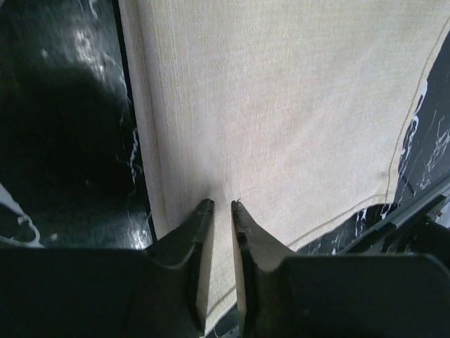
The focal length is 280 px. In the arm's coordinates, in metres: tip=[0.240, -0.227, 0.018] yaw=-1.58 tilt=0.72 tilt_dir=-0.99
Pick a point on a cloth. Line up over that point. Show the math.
Cloth: pixel (275, 105)
Spot straight below the gripper: (215, 201)
Offset right in the picture: about 0.042 m
Offset up in the picture: about 0.048 m
Picture right, in the arm's axes = (cos(yaw), sin(yaw)) = (cos(-1.58), sin(-1.58)) = (-0.009, -1.000)
Picture up, in the arm's axes = (-sin(yaw), cos(yaw)) = (1.000, -0.009)
Move = offset right * picture right + offset up * picture up = 0.042 * (-0.009, -1.000) + 0.048 * (1.000, -0.009) = (0.048, -0.042) m
Goal = tip + move = (0.240, -0.227) + (0.048, -0.042) = (0.288, -0.269) m
Length of the move = sqrt(0.048^2 + (-0.042)^2) = 0.064 m
Lined up before the move (within 0.02 m)? 0.064 >= 0.02, so no
